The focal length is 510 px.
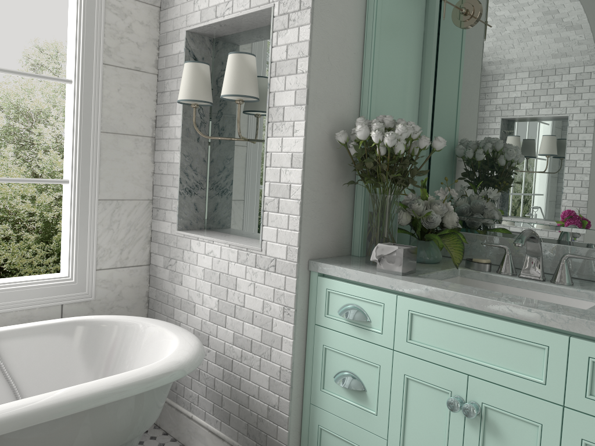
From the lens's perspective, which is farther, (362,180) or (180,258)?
(180,258)

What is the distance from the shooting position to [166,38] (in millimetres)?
2927

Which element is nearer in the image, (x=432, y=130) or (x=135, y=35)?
(x=432, y=130)

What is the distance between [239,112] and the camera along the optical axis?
2408mm

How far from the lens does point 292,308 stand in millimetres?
2218

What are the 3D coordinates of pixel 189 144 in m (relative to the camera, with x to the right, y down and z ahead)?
(-0.60, -0.31, 2.85)

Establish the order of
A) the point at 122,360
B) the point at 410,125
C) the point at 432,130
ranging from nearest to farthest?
the point at 410,125, the point at 122,360, the point at 432,130

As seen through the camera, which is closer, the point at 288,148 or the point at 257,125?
the point at 288,148

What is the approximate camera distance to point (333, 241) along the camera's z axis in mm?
2352

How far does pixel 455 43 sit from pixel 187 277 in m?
1.83

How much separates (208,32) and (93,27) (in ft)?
1.95

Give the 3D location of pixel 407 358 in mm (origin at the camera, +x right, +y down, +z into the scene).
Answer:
(406, 578, 1900)

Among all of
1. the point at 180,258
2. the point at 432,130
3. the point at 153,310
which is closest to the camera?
the point at 432,130

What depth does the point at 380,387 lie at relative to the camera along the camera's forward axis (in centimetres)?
199

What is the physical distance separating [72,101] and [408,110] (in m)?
1.74

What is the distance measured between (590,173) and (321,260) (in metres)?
1.17

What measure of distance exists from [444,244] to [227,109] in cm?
137

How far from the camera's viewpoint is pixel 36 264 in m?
7.46

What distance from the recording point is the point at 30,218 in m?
7.34

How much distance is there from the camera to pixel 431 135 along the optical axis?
104 inches

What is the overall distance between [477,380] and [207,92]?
1.80 meters

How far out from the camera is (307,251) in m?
2.24

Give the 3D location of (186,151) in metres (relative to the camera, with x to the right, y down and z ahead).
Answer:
(-0.61, -0.28, 2.84)
